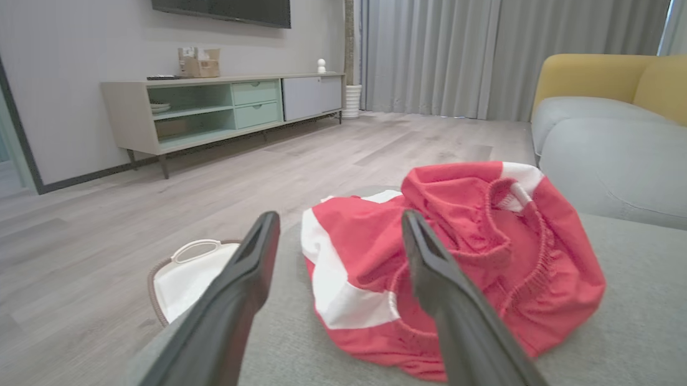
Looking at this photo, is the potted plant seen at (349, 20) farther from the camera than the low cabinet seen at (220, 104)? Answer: yep
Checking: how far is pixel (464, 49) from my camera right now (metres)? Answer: The camera is 3.290 m from pixel (464, 49).
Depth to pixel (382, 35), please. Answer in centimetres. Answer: That's 365.4 cm.
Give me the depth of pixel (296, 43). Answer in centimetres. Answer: I'd estimate 282.4 cm.
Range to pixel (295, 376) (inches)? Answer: Estimated at 8.2 in.
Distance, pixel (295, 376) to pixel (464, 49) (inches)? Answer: Around 147.8 in, point to point.
